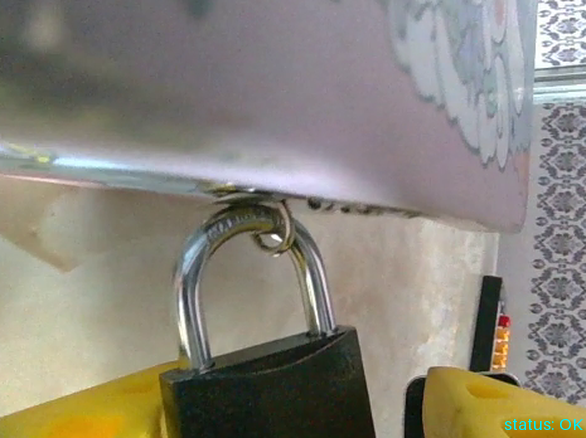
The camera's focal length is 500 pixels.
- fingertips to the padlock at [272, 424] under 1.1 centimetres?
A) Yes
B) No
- B
